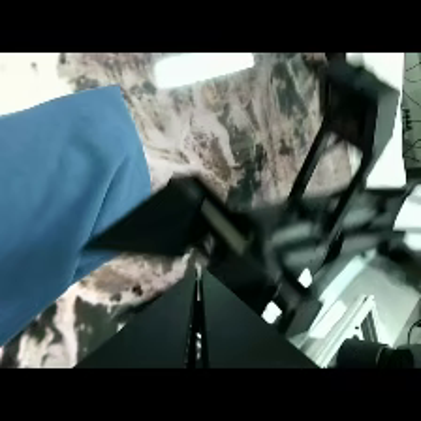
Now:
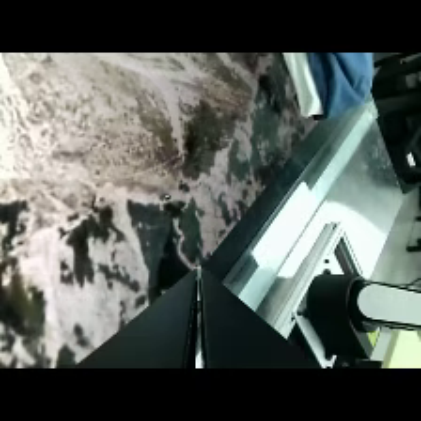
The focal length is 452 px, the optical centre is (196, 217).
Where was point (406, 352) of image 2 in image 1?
out of view
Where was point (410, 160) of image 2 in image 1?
out of view
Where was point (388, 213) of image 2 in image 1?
[408, 301]
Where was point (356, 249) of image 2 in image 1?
[379, 326]
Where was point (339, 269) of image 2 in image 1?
[362, 341]
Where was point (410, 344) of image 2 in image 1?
out of view
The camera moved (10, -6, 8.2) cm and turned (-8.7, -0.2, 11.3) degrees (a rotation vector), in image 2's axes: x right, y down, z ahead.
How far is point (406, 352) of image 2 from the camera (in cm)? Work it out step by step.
In image 1: out of view, so can't triangulate
Depth by eye ≈ 103.1 cm
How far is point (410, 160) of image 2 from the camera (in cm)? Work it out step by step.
In image 1: out of view, so can't triangulate
Depth by eye ≈ 170.2 cm
